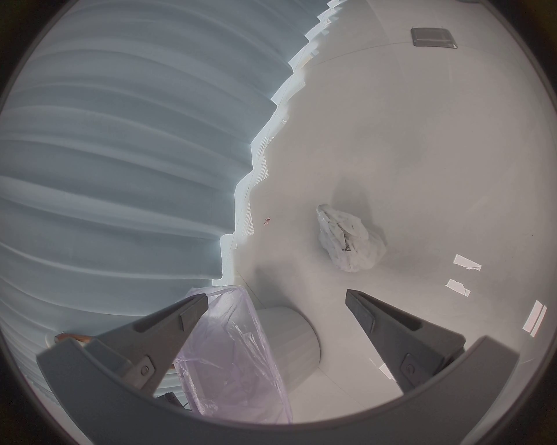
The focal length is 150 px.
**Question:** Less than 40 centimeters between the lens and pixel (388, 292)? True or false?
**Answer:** True.

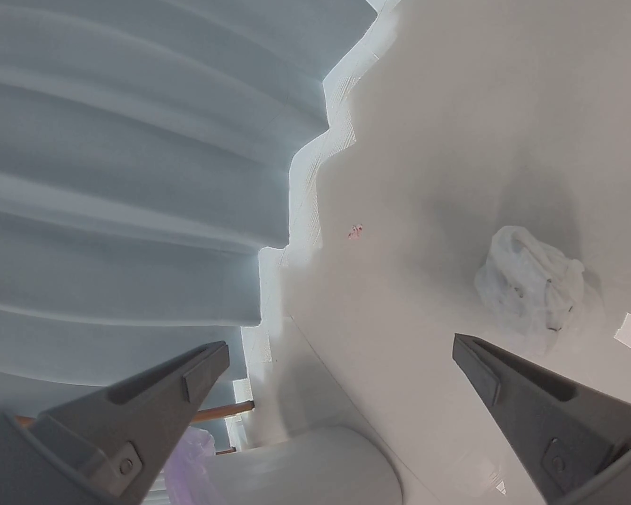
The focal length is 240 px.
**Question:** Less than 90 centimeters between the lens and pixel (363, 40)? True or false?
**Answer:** True.

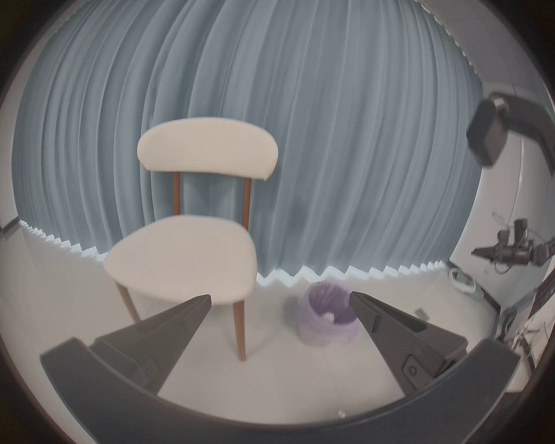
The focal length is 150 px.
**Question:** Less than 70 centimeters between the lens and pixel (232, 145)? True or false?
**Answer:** True.

